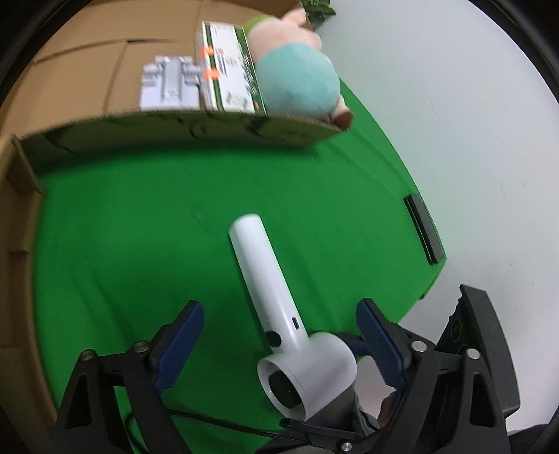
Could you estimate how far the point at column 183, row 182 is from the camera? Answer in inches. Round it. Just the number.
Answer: 8
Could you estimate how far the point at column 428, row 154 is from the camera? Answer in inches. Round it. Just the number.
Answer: 21
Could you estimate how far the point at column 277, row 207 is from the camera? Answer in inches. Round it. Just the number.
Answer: 10
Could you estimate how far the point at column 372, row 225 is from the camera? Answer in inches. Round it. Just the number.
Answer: 14
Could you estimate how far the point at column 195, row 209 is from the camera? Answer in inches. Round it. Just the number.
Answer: 8
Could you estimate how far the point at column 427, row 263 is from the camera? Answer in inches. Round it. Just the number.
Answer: 17
